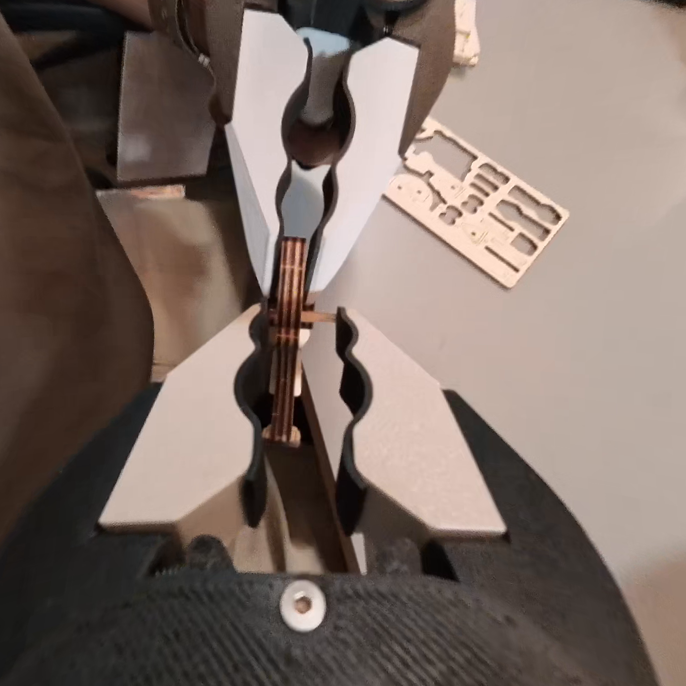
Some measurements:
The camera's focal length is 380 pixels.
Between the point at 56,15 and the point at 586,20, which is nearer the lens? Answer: point at 56,15
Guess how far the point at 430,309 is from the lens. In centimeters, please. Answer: 25.1
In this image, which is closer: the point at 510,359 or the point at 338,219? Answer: point at 338,219
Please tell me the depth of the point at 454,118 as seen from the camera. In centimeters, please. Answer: 32.5
